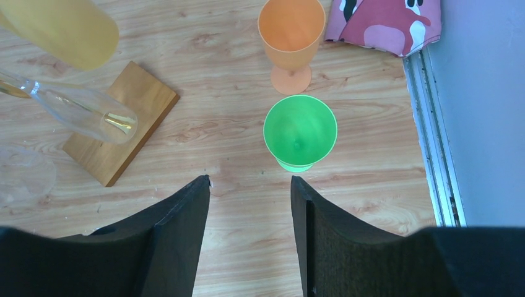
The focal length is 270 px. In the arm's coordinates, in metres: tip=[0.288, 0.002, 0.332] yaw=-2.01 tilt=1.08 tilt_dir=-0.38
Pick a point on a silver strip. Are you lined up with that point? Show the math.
Silver strip: at (442, 180)
Spot straight below the gripper: (277, 196)
Offset right in the picture: about 0.278 m
Offset up in the picture: about 0.025 m
Picture right, in the arm's axes = (cos(yaw), sin(yaw)) = (cos(-2.01), sin(-2.01)) = (-0.425, -0.905)
Picture up, in the arm's axes = (-sin(yaw), cos(yaw)) = (0.905, -0.425)
Move = offset right * picture right + offset up * picture up = 0.278 * (-0.425, -0.905) + 0.025 * (0.905, -0.425) = (-0.096, -0.262) m
Goal = tip + move = (0.288, 0.002) + (-0.096, -0.262) = (0.192, -0.260) m
Distance to move = sqrt((-0.096)^2 + (-0.262)^2) = 0.279 m
Lined up (within 0.02 m)? 0.279 >= 0.02, so no
